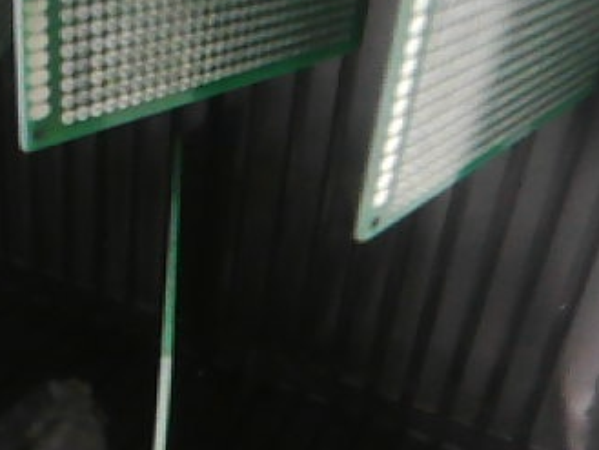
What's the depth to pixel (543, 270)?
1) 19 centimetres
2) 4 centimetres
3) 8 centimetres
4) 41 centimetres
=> 1)
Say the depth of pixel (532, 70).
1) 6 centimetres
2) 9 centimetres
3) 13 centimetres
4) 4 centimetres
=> 3)
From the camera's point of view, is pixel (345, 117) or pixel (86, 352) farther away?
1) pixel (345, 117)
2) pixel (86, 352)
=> 2)
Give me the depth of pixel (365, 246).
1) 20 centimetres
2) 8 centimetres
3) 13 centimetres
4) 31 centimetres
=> 1)
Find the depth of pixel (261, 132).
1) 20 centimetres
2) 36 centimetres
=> 1)
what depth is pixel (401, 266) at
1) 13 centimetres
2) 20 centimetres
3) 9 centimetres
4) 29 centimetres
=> 2)
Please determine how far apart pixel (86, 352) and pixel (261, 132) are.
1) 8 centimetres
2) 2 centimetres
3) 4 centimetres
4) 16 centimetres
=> 1)
